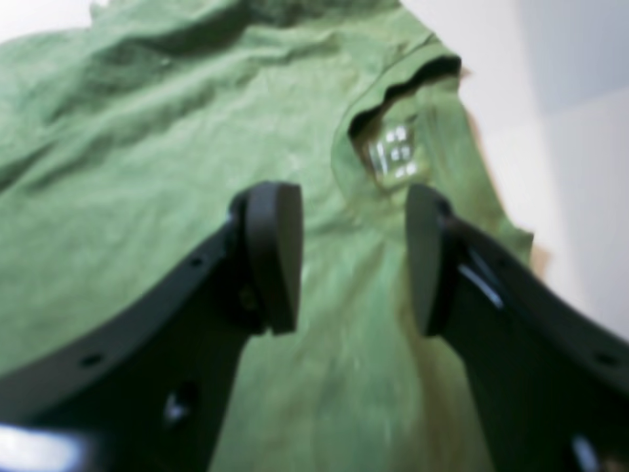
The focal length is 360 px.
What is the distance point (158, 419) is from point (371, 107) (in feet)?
0.683

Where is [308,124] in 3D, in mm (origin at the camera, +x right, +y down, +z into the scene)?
(-3, -76, 247)

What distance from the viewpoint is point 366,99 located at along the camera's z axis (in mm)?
233

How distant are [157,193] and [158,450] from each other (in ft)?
0.684

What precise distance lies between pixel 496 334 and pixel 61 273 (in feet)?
0.846

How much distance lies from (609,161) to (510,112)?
6.5 centimetres

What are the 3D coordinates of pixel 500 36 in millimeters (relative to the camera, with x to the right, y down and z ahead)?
(133, -143, 244)

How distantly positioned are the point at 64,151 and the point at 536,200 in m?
0.320

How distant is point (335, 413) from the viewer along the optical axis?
0.574 feet

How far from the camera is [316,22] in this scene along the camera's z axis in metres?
0.283

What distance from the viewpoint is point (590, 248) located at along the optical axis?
0.583 ft

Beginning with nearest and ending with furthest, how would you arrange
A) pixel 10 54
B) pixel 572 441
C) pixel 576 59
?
1. pixel 572 441
2. pixel 576 59
3. pixel 10 54

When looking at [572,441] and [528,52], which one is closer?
[572,441]

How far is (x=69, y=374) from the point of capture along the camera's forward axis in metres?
0.055

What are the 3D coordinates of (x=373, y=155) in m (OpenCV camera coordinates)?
(0.038, -0.050, 0.222)

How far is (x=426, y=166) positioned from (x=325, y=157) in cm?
6.5

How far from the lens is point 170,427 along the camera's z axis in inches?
2.67

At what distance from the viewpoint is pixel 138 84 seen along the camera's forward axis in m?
0.288

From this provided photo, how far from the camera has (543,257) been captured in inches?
7.14

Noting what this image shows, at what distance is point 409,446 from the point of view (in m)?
0.161

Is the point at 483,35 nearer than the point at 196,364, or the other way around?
the point at 196,364

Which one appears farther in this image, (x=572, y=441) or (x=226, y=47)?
(x=226, y=47)

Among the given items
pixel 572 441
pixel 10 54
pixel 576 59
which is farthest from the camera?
pixel 10 54
